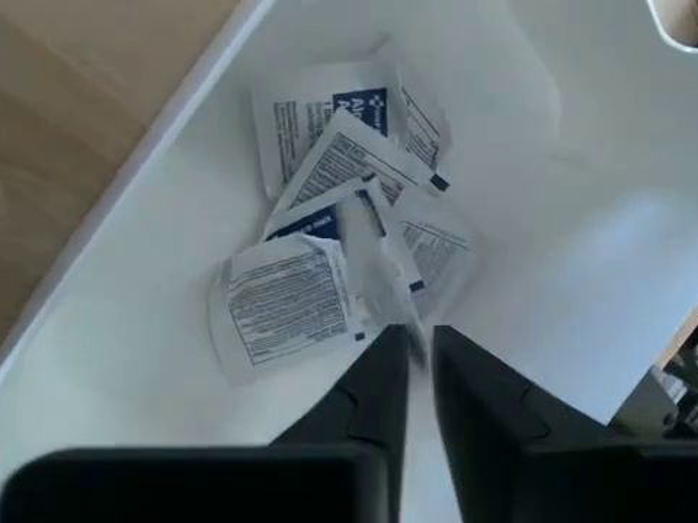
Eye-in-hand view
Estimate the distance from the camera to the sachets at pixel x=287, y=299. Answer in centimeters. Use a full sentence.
The picture puts the sachets at pixel x=287, y=299 at a depth of 16.0 cm.
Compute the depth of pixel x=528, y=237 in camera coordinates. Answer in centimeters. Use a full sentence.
The distance between the camera and pixel x=528, y=237 comes out to 18.5 cm.
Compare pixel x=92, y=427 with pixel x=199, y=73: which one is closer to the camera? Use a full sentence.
In the depth comparison of pixel x=92, y=427 and pixel x=199, y=73, the closer one is pixel x=199, y=73.
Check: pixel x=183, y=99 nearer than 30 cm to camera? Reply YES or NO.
YES
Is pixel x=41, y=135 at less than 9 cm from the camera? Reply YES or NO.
NO
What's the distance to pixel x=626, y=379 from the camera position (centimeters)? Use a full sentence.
The distance between the camera and pixel x=626, y=379 comes out to 14.2 cm.
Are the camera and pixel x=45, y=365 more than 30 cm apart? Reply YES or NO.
NO
